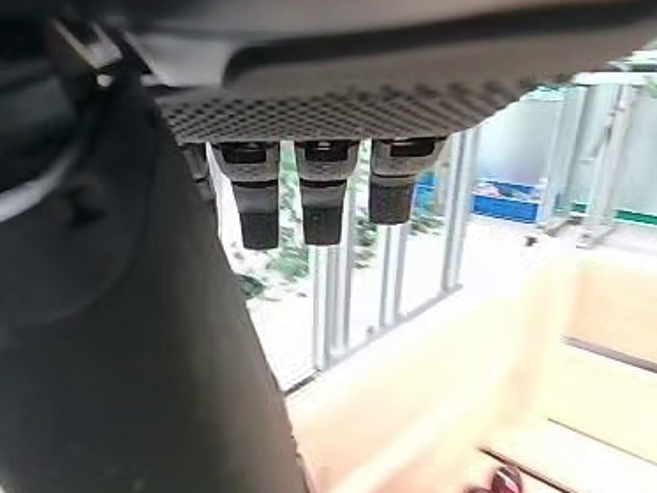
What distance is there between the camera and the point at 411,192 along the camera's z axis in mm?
160

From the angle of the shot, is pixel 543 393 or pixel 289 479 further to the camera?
pixel 543 393

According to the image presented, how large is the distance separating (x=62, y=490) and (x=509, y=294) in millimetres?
322

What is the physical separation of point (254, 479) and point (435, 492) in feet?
0.929

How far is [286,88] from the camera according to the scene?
0.219 feet

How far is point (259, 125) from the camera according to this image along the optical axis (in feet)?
0.270

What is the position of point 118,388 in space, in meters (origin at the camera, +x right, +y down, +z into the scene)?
(-0.024, 0.016, 0.057)

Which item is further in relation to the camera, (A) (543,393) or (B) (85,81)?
(A) (543,393)

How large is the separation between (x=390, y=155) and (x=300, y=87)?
0.076 m

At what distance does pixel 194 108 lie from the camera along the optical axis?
0.076 meters

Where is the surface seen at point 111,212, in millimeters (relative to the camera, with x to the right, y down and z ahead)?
(-22, -4, 52)

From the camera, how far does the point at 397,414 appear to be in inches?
10.47

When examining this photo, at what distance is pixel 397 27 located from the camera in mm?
56

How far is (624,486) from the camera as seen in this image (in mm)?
335

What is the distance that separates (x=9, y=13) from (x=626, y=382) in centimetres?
38.4

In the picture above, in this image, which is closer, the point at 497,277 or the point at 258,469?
the point at 258,469

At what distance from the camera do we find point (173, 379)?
0.196 feet

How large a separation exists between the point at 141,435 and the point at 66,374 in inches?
0.48

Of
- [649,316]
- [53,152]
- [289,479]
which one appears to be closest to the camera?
[53,152]

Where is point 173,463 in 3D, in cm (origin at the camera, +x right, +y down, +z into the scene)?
(-2.0, 2.7, 6.3)

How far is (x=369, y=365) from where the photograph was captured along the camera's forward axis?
0.238m

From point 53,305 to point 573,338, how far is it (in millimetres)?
369

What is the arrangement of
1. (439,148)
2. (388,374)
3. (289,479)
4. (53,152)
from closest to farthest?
(53,152) → (289,479) → (439,148) → (388,374)
